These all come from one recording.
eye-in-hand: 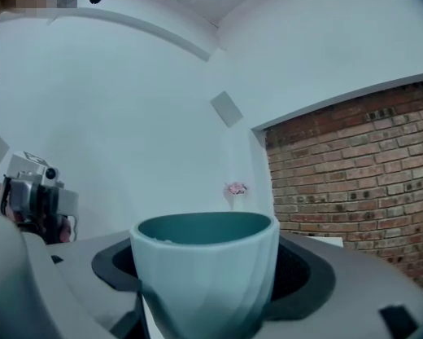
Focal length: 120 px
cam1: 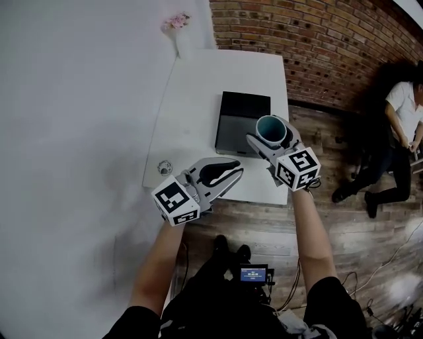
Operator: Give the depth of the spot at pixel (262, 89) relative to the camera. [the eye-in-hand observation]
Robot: 68.8 cm
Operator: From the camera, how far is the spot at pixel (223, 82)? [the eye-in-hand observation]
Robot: 68.5 cm
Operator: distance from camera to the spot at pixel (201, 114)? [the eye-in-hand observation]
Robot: 71.0 cm
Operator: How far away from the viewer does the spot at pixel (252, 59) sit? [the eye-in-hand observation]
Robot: 72.4 cm
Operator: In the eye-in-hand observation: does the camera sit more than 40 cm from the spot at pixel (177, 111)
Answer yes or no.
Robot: yes
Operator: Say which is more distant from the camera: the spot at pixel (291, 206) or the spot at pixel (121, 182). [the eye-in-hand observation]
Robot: the spot at pixel (291, 206)
